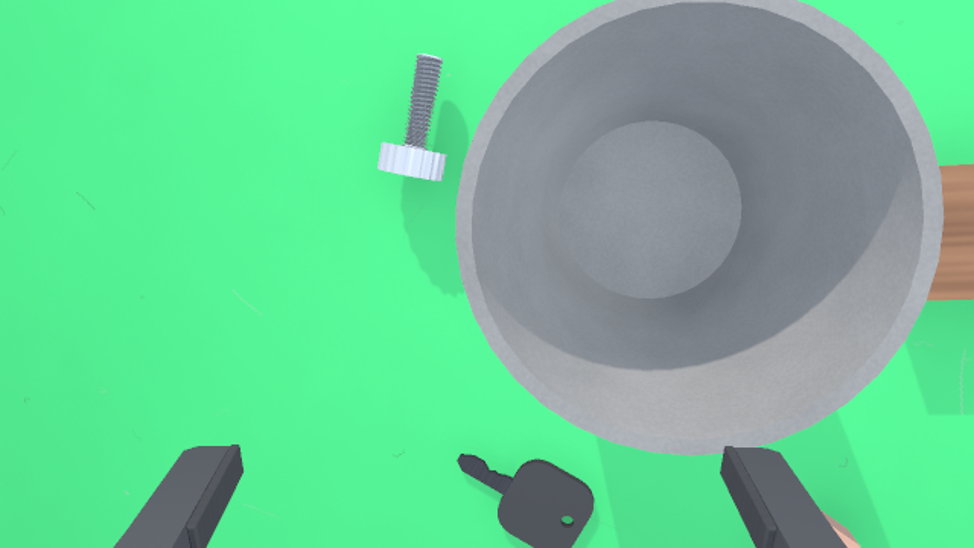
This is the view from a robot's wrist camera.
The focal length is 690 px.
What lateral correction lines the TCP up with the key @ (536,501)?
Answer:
right: 1.7 centimetres
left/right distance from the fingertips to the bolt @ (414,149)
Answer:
left: 1.9 centimetres
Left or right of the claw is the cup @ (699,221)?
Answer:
right
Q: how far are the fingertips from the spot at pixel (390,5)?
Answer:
14.9 centimetres
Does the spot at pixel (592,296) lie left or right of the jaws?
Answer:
right
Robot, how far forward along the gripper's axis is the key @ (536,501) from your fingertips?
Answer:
8.2 centimetres
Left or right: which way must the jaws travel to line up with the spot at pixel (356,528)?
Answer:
left
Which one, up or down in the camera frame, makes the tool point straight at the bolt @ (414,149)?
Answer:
up
